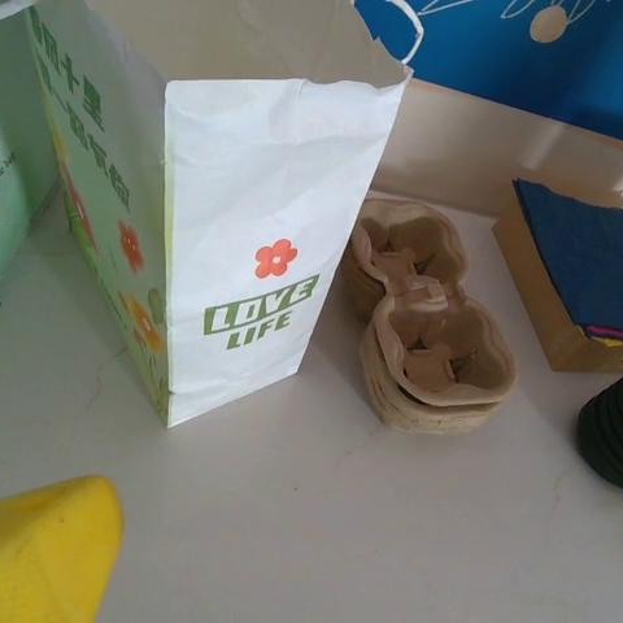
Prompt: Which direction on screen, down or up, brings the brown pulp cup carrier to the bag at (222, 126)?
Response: Up.

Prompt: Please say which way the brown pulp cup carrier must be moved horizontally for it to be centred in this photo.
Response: Left.

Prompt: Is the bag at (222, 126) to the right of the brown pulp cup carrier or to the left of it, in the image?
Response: Left.

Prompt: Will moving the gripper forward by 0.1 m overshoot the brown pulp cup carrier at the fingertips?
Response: No.

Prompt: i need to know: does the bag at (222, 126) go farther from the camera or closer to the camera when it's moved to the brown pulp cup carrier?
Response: Farther.

